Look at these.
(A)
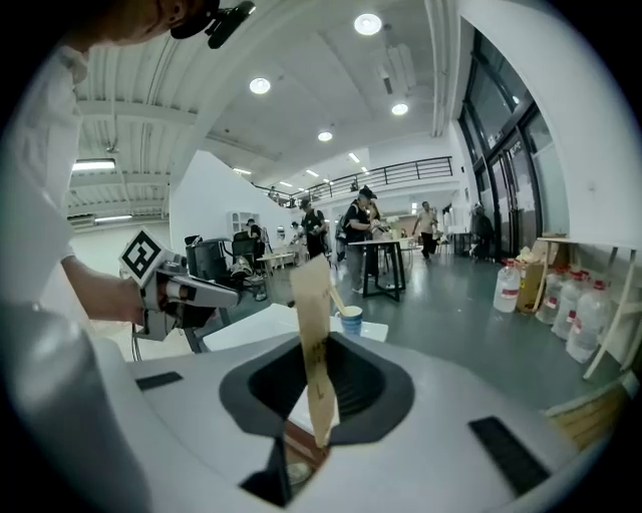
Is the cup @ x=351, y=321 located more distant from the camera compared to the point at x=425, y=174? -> No.
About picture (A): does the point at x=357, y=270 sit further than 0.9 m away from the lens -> Yes.
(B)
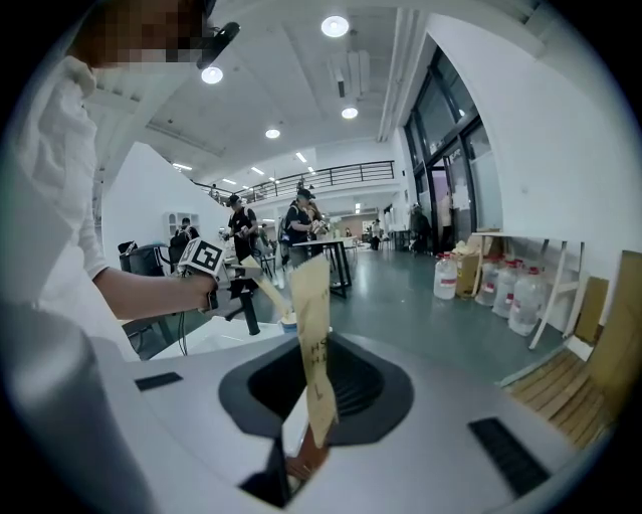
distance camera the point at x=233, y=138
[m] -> Roughly 4.5 m.
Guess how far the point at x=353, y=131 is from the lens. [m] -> Roughly 4.8 m.
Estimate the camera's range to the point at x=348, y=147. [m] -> Roughly 5.3 m.
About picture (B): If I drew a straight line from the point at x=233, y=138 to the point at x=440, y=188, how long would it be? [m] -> Roughly 7.1 m.
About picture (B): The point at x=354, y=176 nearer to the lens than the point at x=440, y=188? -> No.
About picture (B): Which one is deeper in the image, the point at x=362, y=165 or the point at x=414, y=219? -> The point at x=362, y=165.
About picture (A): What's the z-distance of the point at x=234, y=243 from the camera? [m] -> Roughly 2.5 m.
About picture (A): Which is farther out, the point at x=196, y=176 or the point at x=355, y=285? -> The point at x=196, y=176.
